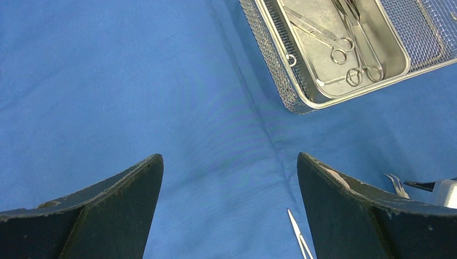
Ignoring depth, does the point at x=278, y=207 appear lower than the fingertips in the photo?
Yes.
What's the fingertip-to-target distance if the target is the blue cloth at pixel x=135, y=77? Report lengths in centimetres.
Distance is 24.5 centimeters.
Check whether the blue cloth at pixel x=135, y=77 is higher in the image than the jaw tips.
Yes.
